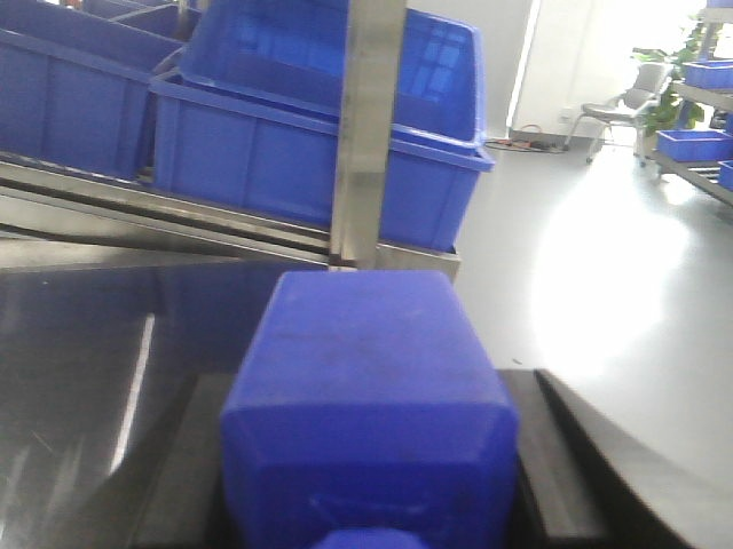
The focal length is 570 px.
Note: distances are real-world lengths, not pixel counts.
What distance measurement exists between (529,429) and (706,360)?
2268 mm

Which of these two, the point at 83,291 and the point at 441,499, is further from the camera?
the point at 83,291

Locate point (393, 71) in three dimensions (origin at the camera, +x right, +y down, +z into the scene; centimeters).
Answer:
(3.7, -21.0, 65.4)

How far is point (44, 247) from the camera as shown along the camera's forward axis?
2.357 feet

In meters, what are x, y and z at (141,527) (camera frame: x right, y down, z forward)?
(-0.027, 0.034, 0.070)

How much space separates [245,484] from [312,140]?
71.8 cm

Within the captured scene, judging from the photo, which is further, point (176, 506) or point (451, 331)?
point (451, 331)

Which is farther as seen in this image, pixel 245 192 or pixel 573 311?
pixel 573 311

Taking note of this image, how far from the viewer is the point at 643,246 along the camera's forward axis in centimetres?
302.7

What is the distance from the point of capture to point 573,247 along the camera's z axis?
2.914 metres

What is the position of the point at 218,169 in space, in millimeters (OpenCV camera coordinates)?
(-198, -116, 785)

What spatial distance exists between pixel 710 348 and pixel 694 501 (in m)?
2.384

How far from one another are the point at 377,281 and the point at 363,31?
1.940 feet

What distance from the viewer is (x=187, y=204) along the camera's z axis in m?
0.770

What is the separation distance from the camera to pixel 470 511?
0.248ft

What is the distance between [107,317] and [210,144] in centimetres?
28.9

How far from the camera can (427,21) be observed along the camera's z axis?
97.6cm

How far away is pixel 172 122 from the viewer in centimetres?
75.3

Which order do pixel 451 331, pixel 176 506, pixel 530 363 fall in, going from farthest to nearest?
1. pixel 530 363
2. pixel 451 331
3. pixel 176 506

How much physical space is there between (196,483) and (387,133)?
0.632 metres

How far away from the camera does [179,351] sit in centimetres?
54.1

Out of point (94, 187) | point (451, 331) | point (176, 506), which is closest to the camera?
point (176, 506)

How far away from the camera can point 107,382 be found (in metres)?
0.487
